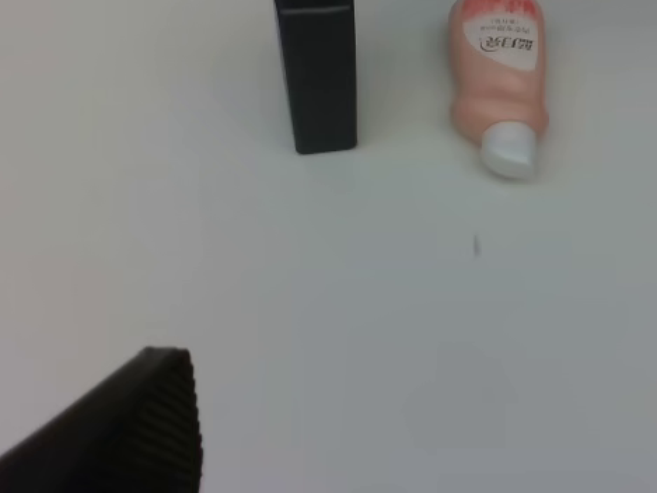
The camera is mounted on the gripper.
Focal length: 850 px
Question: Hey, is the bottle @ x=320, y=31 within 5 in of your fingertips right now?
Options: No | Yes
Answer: No

